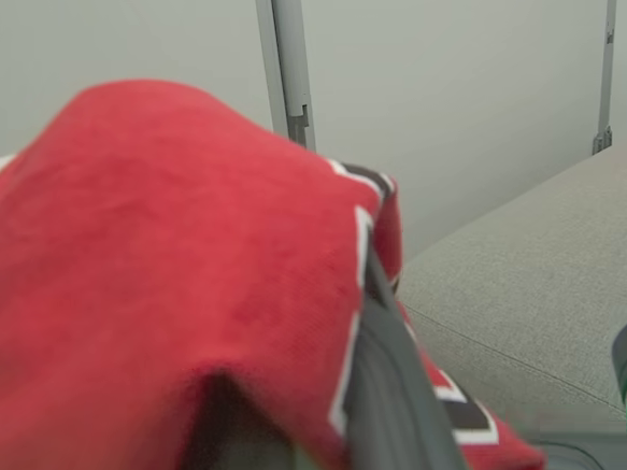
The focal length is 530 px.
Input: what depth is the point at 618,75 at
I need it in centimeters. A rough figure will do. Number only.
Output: 143
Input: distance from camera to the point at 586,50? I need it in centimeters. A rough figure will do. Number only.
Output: 133
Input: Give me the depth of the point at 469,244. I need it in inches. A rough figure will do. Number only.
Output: 25
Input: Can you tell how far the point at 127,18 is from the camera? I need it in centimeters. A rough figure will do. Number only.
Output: 59
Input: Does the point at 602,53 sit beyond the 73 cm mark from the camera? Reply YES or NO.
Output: YES.
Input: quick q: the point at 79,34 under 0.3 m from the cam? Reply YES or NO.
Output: NO.
